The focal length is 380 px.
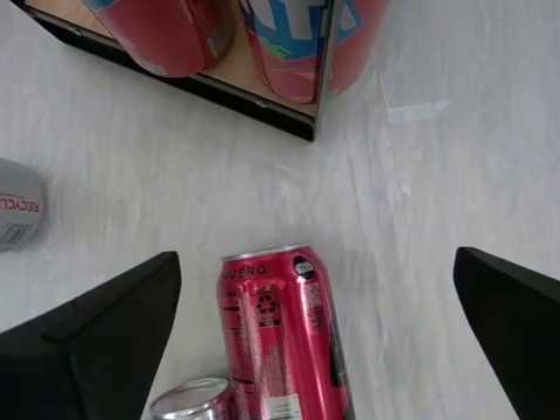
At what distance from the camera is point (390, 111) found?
0.26 m

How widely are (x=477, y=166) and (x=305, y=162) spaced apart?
115 millimetres

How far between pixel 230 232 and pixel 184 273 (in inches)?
1.60

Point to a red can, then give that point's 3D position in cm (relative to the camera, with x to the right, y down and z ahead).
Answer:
(275,333), at (-0.2, 6.0, 18.3)

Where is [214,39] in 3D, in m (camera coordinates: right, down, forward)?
(-0.035, -0.090, 0.200)

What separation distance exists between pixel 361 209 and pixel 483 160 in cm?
8.8

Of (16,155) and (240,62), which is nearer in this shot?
(240,62)

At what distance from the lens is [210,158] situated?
261 millimetres

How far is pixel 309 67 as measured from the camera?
16.3 cm

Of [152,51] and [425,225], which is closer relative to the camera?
[152,51]

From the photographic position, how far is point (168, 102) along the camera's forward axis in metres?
0.27

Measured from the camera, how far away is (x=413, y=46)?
0.860 ft

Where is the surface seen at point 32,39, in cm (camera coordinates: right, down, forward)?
(-18.3, -12.6, 27.7)

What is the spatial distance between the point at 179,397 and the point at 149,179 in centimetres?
14.0

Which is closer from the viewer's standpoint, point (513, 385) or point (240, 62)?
point (513, 385)

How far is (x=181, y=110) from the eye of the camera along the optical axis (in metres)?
0.27

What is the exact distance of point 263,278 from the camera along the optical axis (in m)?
0.19

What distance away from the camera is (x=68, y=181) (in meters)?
0.27
